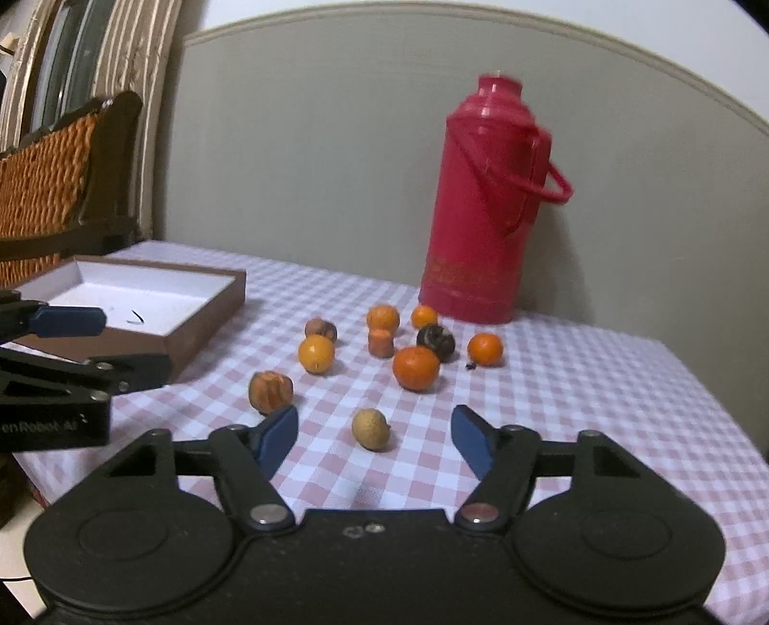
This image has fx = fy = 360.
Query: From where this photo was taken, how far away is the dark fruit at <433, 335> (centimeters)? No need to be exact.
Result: 37 cm.
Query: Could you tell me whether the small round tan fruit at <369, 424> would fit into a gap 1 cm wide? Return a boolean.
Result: False
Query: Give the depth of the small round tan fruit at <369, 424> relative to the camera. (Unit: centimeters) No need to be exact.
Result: 23 cm.
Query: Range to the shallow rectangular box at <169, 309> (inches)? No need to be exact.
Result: 16 in.
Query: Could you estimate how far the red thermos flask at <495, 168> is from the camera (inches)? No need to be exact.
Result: 14 in.
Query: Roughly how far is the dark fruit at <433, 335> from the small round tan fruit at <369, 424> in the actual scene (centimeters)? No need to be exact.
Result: 17 cm.
